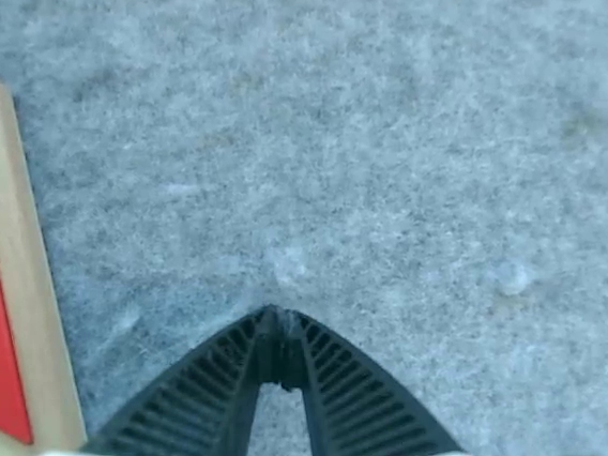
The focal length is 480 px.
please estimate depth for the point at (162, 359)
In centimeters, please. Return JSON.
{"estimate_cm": 14.1}
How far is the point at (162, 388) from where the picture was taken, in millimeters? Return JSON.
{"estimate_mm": 97}
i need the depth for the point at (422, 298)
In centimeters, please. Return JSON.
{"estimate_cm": 14.5}
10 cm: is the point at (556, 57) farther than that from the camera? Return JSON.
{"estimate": true}
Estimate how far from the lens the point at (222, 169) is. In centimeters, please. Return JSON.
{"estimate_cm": 15.0}
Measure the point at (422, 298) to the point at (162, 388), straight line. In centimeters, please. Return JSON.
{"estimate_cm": 8.0}
